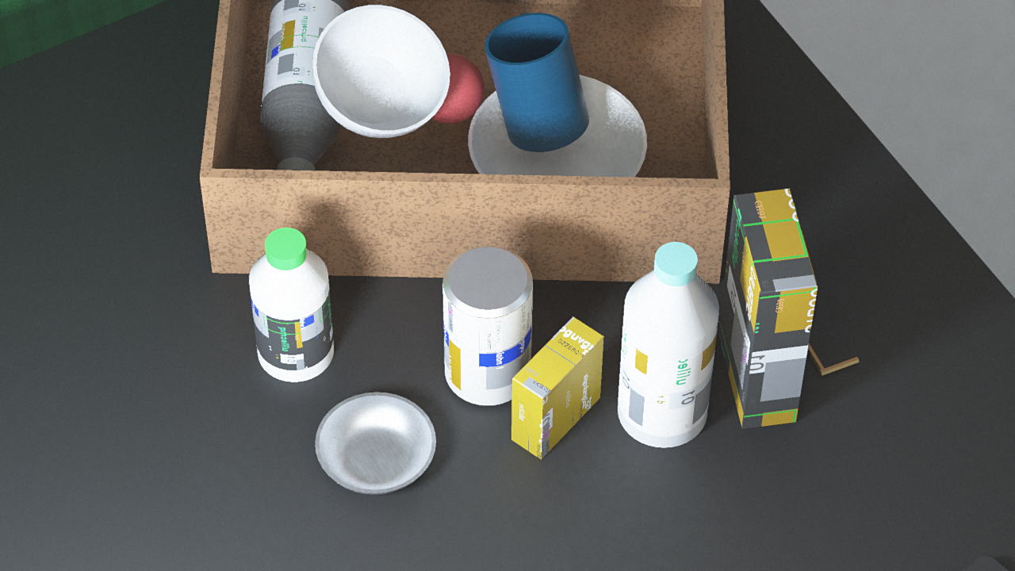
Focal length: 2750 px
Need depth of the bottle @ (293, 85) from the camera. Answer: Approximately 7ft
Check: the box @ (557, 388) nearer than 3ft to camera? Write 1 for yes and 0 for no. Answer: 0
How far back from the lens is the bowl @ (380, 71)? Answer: Approximately 7ft
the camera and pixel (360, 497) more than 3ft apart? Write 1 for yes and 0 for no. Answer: 1
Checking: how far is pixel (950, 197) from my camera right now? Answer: Approximately 10ft
